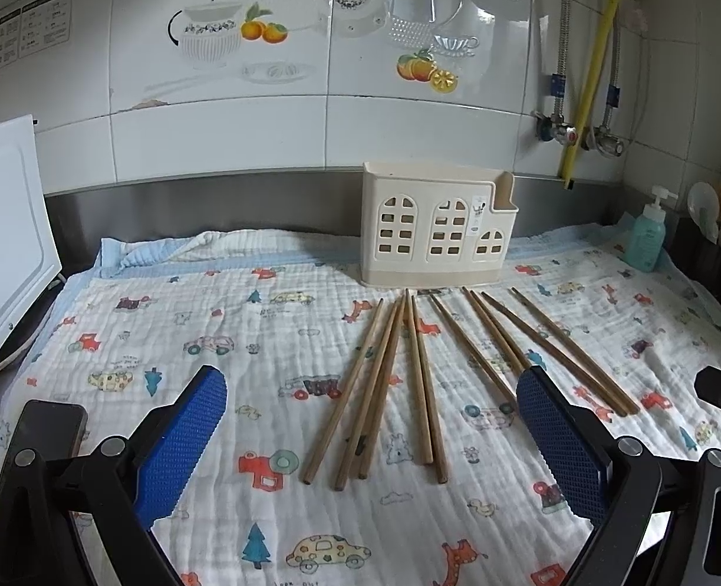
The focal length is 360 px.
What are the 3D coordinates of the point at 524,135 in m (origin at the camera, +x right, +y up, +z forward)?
(0.286, 0.271, 0.544)

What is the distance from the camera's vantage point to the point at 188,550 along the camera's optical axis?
0.17 metres

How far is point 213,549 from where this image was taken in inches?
6.82

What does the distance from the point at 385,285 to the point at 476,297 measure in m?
0.11

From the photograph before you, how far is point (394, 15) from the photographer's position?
40.5 centimetres

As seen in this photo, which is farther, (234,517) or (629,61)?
(629,61)

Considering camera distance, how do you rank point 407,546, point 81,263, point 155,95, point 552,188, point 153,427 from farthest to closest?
point 552,188
point 81,263
point 155,95
point 407,546
point 153,427

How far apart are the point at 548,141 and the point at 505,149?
100 mm

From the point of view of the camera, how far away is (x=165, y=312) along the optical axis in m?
0.38

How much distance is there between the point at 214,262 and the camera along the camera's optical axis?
0.47 meters

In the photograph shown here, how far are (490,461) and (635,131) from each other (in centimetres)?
76.1

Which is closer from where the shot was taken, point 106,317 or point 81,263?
point 106,317

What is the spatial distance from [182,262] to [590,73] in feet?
2.43

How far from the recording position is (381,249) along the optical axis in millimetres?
426

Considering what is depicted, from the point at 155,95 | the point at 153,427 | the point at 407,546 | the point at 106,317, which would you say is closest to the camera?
the point at 153,427

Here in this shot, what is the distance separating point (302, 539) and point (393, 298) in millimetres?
294

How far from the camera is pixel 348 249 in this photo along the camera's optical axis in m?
0.52

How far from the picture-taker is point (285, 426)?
26.8 centimetres

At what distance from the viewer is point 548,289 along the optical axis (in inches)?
18.06

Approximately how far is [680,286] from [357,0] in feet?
2.36

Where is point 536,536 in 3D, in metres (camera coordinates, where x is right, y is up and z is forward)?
(0.117, -0.169, 0.184)

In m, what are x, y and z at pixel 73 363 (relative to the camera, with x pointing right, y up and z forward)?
(-0.299, -0.080, 0.286)

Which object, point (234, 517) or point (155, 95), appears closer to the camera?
point (234, 517)
